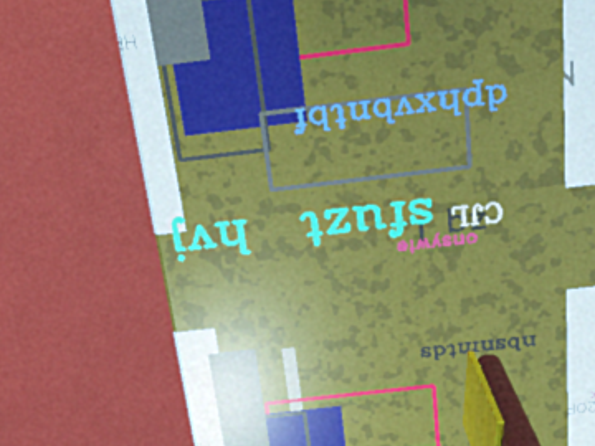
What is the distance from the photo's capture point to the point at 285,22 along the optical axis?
0.432m

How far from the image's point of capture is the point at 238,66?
1.444ft

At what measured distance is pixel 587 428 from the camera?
525 mm

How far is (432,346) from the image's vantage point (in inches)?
19.77

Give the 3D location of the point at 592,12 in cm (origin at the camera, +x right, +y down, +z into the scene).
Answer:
(14.1, -10.1, 43.3)

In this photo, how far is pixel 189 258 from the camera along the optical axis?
47.9 cm

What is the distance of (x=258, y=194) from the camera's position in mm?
466

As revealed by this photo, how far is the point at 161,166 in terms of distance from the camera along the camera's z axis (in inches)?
18.07

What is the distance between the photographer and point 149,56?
437mm

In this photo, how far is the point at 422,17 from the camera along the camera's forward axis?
1.419 ft

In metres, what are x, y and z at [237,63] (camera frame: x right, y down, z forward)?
(-0.030, -0.078, 0.439)

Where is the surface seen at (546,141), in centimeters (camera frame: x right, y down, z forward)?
(12.6, -4.1, 45.8)
